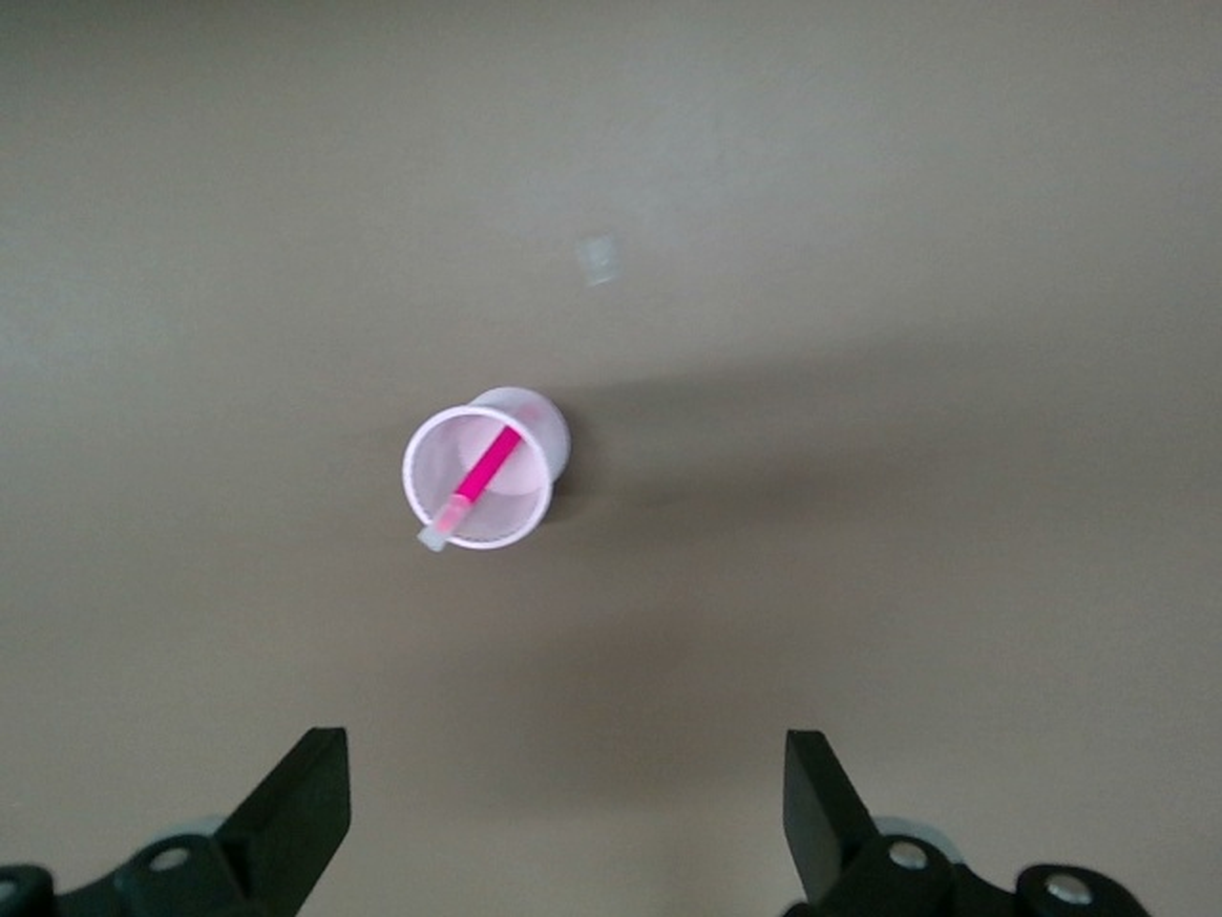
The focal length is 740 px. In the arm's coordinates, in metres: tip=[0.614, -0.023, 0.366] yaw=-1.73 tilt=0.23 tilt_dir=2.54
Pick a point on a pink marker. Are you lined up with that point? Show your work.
Pink marker: pixel (468, 491)
Where the gripper would land: (653, 400)
Gap right in the picture ≈ -0.112 m
Gap up in the picture ≈ -0.041 m
Picture right, in the arm's axes = (cos(yaw), sin(yaw)) = (cos(-1.73), sin(-1.73)) = (-0.159, -0.987)
Picture up, in the arm's axes = (-sin(yaw), cos(yaw)) = (0.987, -0.159)
Move = gap right · picture right + gap up · picture up = -0.112 · (-0.159, -0.987) + (-0.041) · (0.987, -0.159) = (-0.023, 0.117) m
New position = tip + move = (0.614, -0.023) + (-0.023, 0.117) = (0.591, 0.094) m
Length of the move = √((-0.023)² + 0.117²) = 0.119 m
Lined up (within 0.02 m)? 0.119 ≥ 0.02, so no
